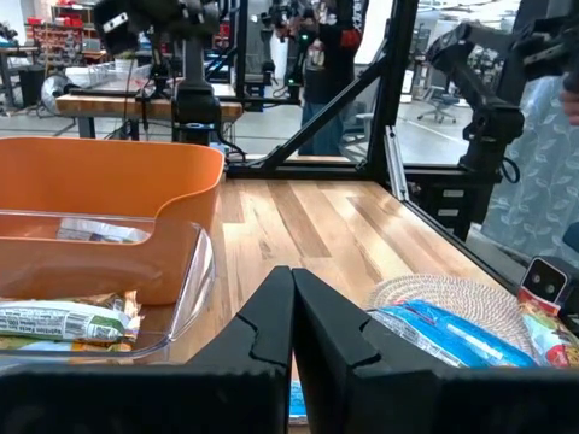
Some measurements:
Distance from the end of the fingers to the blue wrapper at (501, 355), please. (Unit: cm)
around 26.8 cm

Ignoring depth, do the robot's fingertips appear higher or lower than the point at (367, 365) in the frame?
higher

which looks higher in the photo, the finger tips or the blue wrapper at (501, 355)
the finger tips

